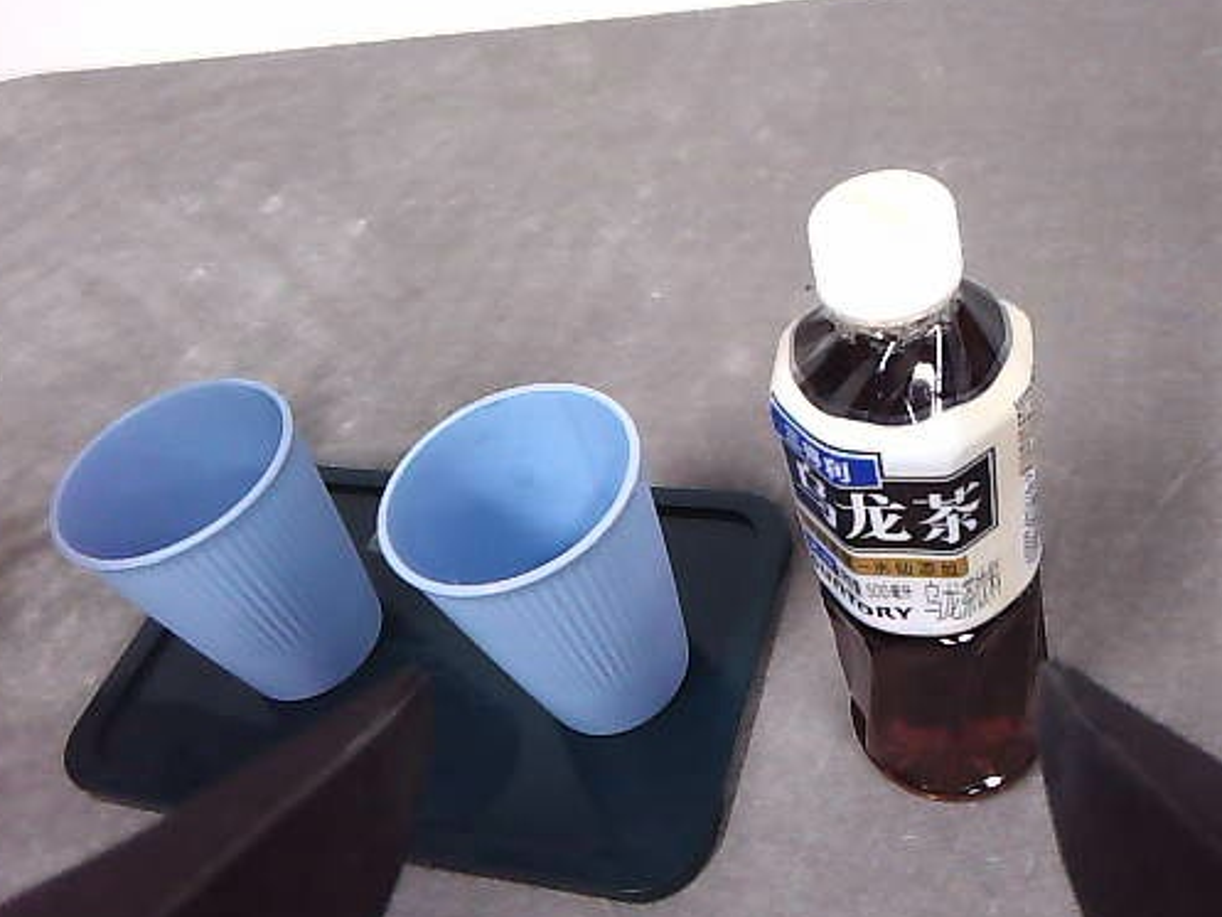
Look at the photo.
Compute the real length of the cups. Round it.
Around 12 centimetres
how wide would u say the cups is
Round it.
Around 8 centimetres
